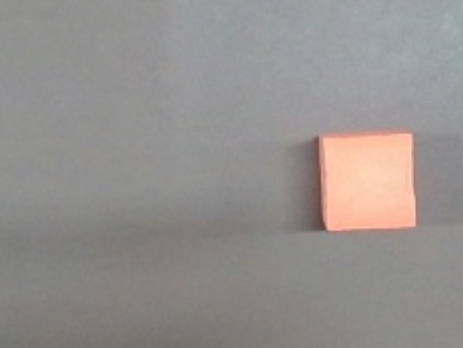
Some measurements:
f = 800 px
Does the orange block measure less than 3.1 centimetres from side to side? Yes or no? No
